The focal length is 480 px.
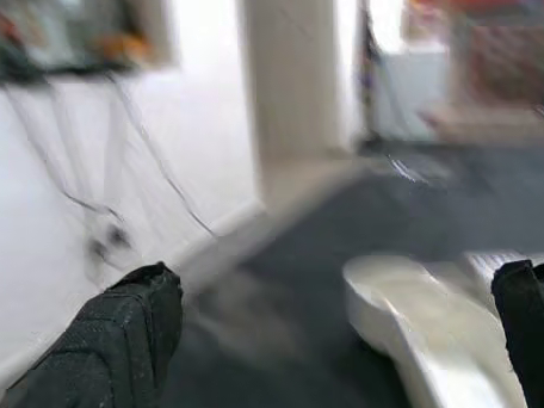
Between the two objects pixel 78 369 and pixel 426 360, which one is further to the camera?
pixel 426 360

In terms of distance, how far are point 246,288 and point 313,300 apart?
0.060m

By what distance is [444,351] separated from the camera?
248 millimetres

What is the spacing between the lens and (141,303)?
0.280ft

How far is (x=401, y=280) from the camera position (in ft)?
1.054

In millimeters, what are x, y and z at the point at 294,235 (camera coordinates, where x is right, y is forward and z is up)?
(23, 504, -34)

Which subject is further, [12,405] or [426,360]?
[426,360]

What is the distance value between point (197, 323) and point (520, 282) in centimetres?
29.5

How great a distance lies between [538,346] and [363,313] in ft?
0.772

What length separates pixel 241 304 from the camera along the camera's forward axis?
1.243 ft

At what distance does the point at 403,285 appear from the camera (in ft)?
1.036

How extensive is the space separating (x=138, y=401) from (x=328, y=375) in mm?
232

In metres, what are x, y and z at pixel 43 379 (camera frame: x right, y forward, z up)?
(-0.031, 0.065, -0.024)

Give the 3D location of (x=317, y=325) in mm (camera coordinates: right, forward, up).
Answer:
(33, 345, -87)

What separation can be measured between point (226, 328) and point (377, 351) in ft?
0.356

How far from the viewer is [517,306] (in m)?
0.090

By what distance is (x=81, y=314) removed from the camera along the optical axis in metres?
0.081

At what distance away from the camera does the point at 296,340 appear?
0.329m

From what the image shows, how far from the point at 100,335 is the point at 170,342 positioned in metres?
0.025

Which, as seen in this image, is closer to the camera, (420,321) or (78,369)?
(78,369)

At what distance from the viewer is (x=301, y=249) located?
1.542ft
